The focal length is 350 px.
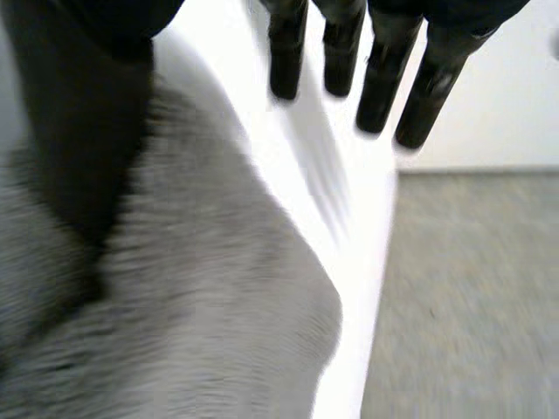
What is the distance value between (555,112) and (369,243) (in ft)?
1.426

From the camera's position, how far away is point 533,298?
23.64 inches

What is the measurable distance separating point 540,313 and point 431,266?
0.619 ft

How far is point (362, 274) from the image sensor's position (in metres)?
0.585

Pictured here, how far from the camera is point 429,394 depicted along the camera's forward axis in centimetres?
56.8

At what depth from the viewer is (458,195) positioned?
0.783 metres

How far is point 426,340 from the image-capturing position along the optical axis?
620 mm

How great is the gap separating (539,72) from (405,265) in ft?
1.389

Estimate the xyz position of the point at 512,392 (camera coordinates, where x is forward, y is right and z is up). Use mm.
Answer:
(530, 367, -289)

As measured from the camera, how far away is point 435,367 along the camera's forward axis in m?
0.589

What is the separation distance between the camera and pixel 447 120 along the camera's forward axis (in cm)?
71.4

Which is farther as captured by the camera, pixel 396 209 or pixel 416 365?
pixel 396 209

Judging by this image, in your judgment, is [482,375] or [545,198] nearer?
[482,375]

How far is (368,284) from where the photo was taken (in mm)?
623

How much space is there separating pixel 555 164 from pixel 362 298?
1.712 feet

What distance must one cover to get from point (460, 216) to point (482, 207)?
49mm

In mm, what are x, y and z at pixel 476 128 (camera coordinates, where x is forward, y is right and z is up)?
(707, 414, 162)

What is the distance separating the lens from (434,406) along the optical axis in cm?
55.5

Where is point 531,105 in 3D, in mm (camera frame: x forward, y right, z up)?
(638, 478, 191)

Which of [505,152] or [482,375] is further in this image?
[505,152]

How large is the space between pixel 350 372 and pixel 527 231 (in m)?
0.458
